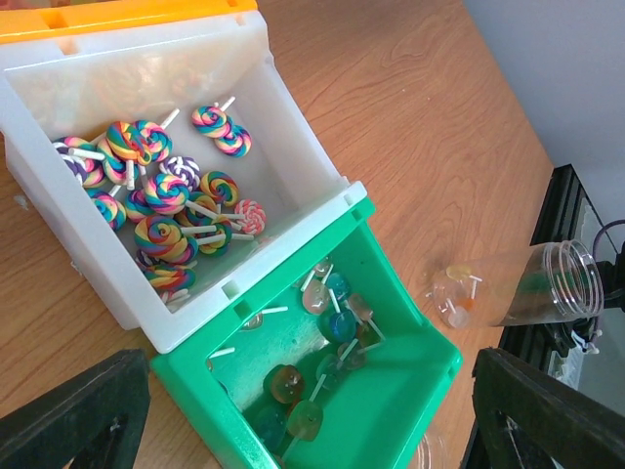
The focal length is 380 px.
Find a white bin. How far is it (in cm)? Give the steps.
Position in the image: (72, 85)
Endpoints: (93, 33), (264, 276)
Span in pixels = √((264 − 93)² + (276 − 33)²) = 297 px
Actual span ≈ 12.0 cm
Distance = focal length × actual span / span in pixels = 380 × 12.0 / 297 = 15.4 cm
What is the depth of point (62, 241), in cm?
18.8
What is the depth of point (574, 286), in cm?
28.8
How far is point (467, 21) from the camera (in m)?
0.60
